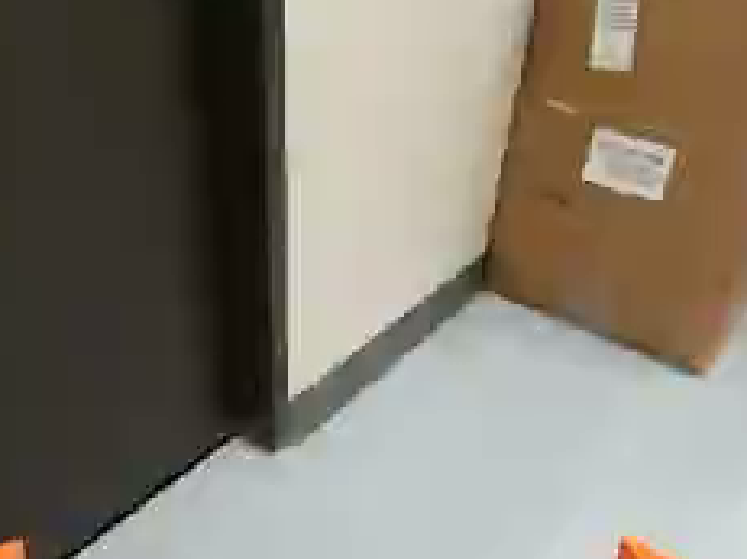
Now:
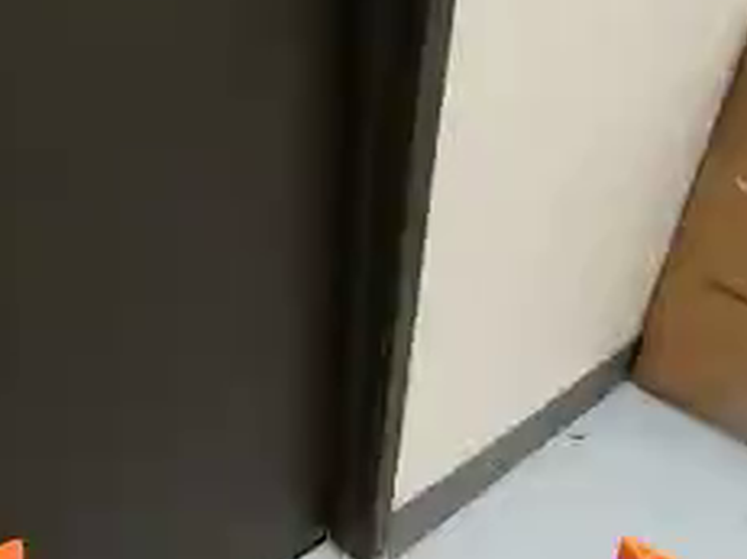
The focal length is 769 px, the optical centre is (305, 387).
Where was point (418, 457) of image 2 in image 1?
[305, 356]
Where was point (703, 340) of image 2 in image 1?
[538, 243]
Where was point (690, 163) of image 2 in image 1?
[508, 89]
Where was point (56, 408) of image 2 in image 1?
out of view
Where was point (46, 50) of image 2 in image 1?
out of view
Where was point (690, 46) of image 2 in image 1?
out of view
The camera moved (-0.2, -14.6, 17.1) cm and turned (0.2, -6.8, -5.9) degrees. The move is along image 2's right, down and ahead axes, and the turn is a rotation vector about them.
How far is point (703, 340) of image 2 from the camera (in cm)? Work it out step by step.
In image 1: (538, 243)
Lens distortion: small
Corrected for the turn = (538, 243) rotated by (-0.2, 6.8, 5.9) degrees = (656, 270)
Parallax in y = 270 - 340 = -70 px
Pixels from centre = 270 - 387 = -117 px
Depth = (focal length · move down - pixels from centre · move ahead) / parallax = (769 · (-14.6) - (-117) · 17.1) / (-70) = (-11227.4 - (-2000.7)) / (-70) = -9226.7 / (-70) = 131.8 cm
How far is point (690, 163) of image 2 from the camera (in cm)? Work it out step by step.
In image 1: (508, 89)
Lens distortion: small
Corrected for the turn = (508, 89) rotated by (-0.2, 6.8, 5.9) degrees = (640, 108)
Parallax in y = 108 - 163 = -55 px
Pixels from centre = 108 - 387 = -279 px
Depth = (focal length · move down - pixels from centre · move ahead) / parallax = (769 · (-14.6) - (-279) · 17.1) / (-55) = (-11227.4 - (-4770.9)) / (-55) = -6456.5 / (-55) = 117.4 cm
